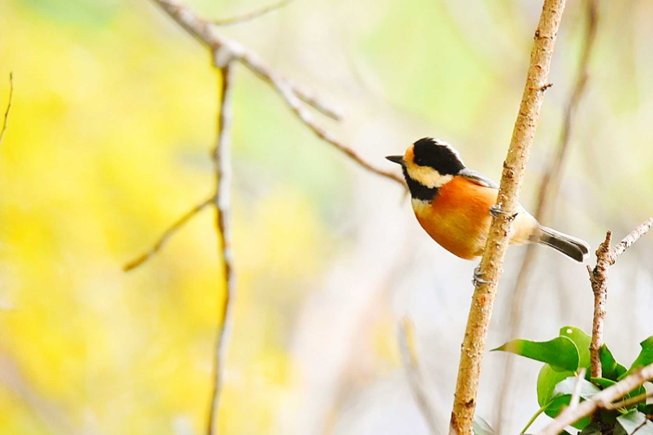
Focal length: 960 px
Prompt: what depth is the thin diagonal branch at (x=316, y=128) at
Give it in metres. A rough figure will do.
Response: about 0.64 metres

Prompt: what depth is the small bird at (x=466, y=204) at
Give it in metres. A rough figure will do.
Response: about 0.59 metres

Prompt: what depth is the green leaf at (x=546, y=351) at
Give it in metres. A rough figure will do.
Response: about 0.46 metres

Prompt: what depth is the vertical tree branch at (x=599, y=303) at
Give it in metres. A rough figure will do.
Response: about 0.47 metres

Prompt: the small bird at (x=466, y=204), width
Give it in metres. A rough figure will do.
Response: about 0.05 metres

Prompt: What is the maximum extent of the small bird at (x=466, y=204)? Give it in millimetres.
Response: about 138 millimetres

